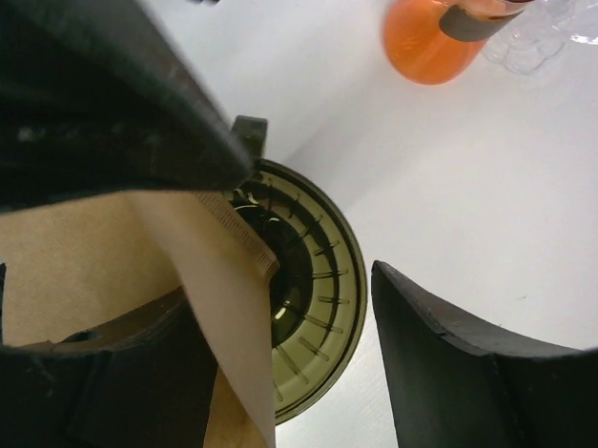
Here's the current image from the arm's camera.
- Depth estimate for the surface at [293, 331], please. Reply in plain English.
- Somewhere near 163 millimetres.
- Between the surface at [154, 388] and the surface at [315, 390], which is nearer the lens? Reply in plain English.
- The surface at [154, 388], by the look of it.
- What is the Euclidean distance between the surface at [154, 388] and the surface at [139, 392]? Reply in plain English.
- Approximately 7 millimetres.
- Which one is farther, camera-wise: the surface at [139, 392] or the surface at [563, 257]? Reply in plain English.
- Looks like the surface at [563, 257].
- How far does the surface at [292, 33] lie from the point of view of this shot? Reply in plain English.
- Roughly 342 millimetres from the viewpoint.
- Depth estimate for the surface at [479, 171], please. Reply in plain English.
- 360 millimetres, roughly.
